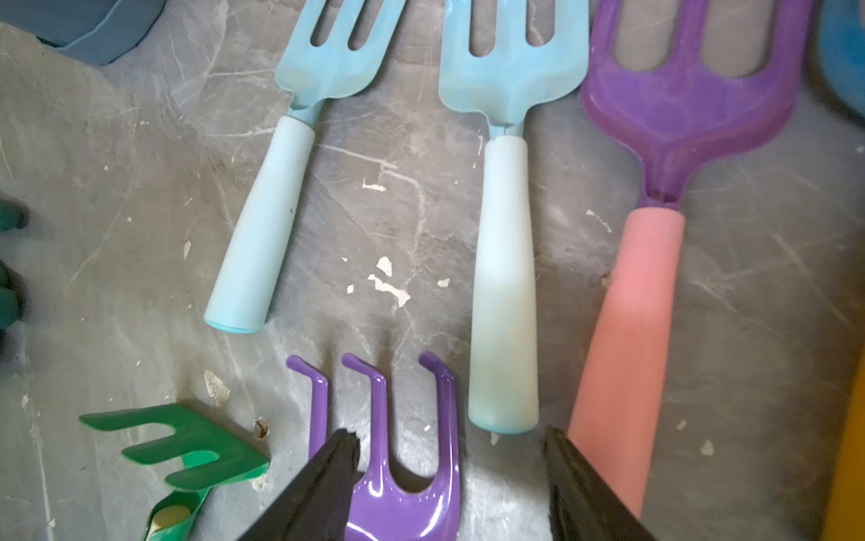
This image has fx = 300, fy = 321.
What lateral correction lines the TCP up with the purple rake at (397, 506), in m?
0.019 m left
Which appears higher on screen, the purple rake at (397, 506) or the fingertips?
the fingertips
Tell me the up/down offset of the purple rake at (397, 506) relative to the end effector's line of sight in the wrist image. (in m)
0.052 m down
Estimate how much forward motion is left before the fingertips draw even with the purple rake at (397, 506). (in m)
0.011 m
